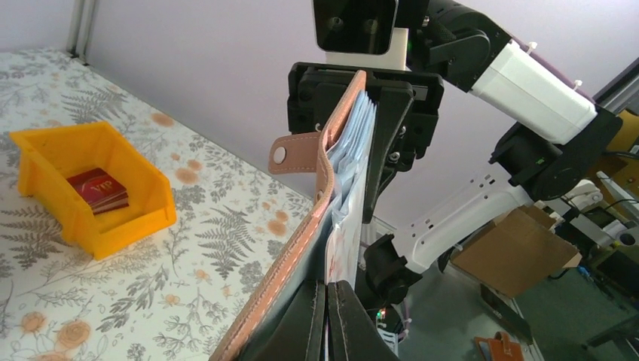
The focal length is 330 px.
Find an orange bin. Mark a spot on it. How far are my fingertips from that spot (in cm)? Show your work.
Where the fingertips would meet: at (327, 297), depth ≈ 9.5 cm
Orange bin: at (65, 150), depth ≈ 44.5 cm
Forward = object depth − fingertip depth = 44.5 − 9.5 = 35.0 cm
Right of the fingertips ≈ -35.4 cm
Down from the fingertips ≈ -7.4 cm
Straight-line distance = √(forward² + right² + down²) = √(35.0² + (-35.4)² + (-7.4)²) = 50.3 cm
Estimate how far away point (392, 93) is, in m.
0.191
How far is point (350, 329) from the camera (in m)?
0.063
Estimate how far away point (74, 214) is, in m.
0.375
